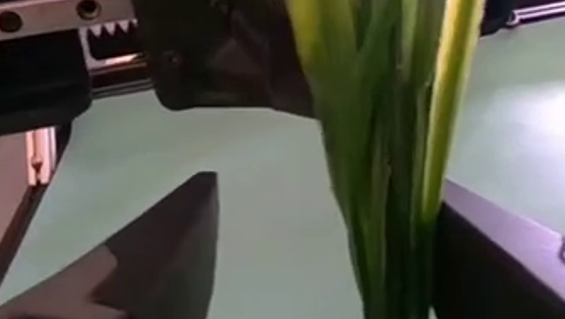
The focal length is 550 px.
[request] please estimate depth for the spot at <277, 280>
(in cm)
[reply] It's 36.8cm away.
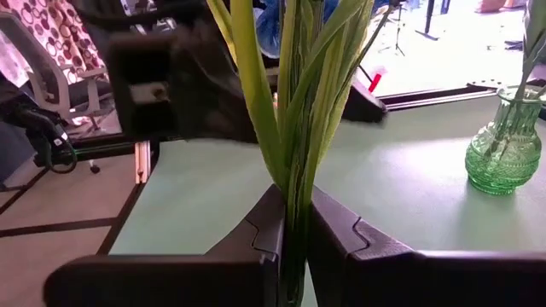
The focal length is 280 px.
[request] please estimate depth for the spot at <201, 205>
(in cm)
[reply] It's 42.1cm away.
